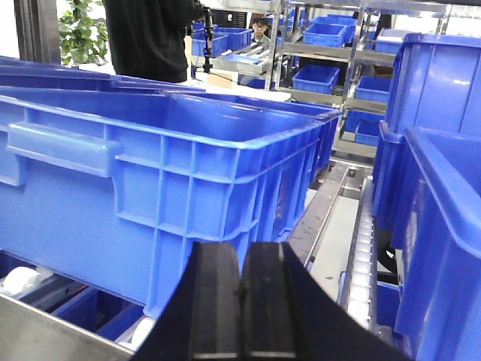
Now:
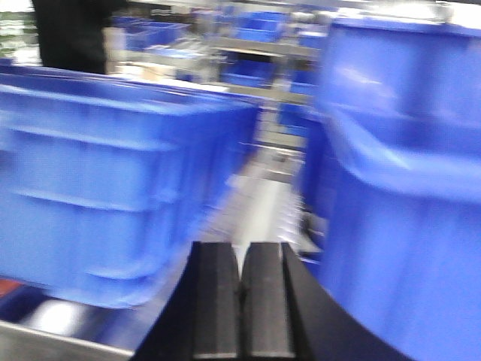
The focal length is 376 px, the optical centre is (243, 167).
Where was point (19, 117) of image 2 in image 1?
[122, 149]
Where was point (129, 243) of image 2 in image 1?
hidden
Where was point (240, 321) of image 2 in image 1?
on the gripper
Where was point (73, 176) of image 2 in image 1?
[165, 204]
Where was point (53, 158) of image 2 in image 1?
[149, 186]
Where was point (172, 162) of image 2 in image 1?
[255, 190]
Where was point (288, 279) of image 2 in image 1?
on the gripper
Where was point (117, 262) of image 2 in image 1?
hidden
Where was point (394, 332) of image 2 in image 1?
out of view
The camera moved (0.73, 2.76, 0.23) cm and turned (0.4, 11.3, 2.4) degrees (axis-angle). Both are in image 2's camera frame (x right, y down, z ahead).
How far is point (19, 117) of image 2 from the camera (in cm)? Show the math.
Same point in image 1: (122, 149)
Lens distortion: small
Without the rotation = (122, 149) rotated by (-0.4, -11.3, -2.4) degrees = (33, 157)
Disparity in y = 157 - 117 = 40 px
Pixels from centre = 157 - 167 = -10 px
Depth = (focal length * move down - pixels from centre * move ahead) / disparity = (376 * 2.76 - (-10) * 0.23) / 40 = (1037.76 - (-2.3)) / 40 = 1040.06 / 40 = 26.0 cm
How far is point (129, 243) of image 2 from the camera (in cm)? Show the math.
Same point in image 1: hidden, so can't triangulate
Depth: about 28.8 cm
